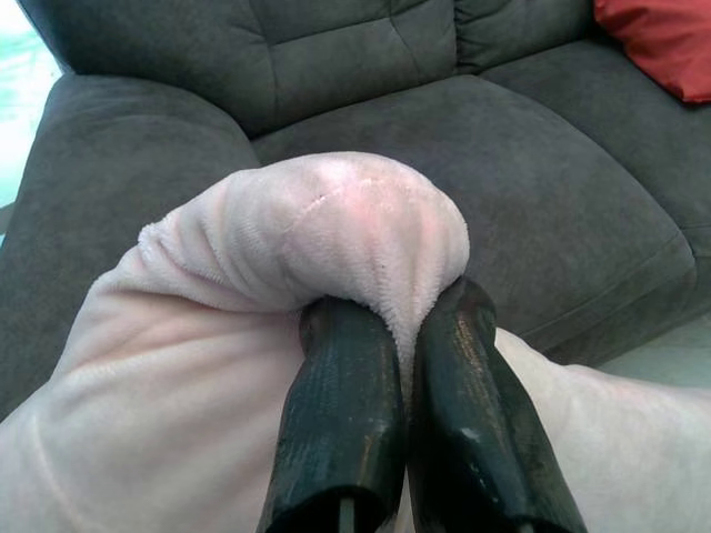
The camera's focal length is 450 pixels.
<question>Going by depth from the camera, is the pillow at (x=279, y=279) the nearer one relative to the surface at (x=134, y=200)?</question>
<answer>yes</answer>
<question>Is the surface at (x=498, y=76) nearer the camera than the surface at (x=187, y=77), or is it the reverse? Answer in a sentence.</question>
<answer>Comparing how far the surface at (x=498, y=76) and the surface at (x=187, y=77) are from the camera, the nearer is the surface at (x=187, y=77).</answer>
<question>Camera-wise, the surface at (x=606, y=272) or the surface at (x=380, y=287), which is closer? Answer in a sentence.</question>
<answer>For the surface at (x=606, y=272) versus the surface at (x=380, y=287), closer to the camera is the surface at (x=380, y=287).</answer>
<question>How far away from the viewer does the surface at (x=571, y=240) sit? Answer in a sentence.</question>
<answer>Looking through the camera, the surface at (x=571, y=240) is about 53.4 cm away.</answer>
